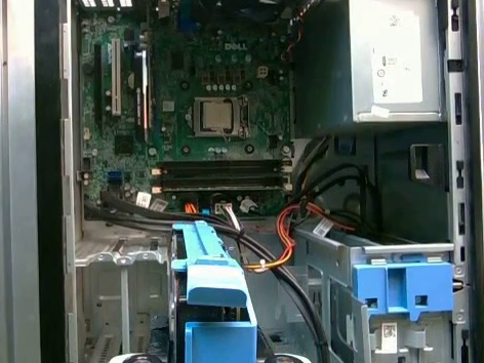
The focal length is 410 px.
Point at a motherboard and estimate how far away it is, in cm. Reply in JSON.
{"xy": [188, 120], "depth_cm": 46.9}
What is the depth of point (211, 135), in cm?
46.8
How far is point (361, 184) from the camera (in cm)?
48.6
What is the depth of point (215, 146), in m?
0.47
